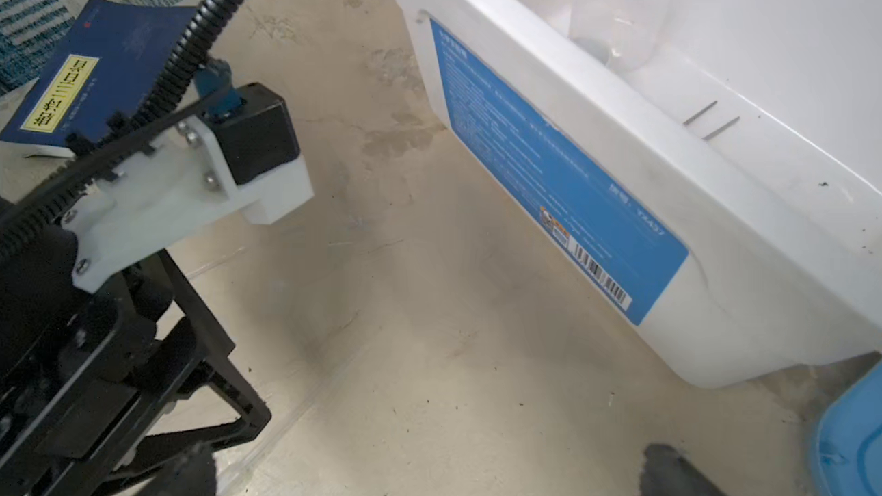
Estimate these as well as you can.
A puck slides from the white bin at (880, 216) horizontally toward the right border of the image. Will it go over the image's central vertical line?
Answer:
No.
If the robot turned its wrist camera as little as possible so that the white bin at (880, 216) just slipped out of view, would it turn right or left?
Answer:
Left.
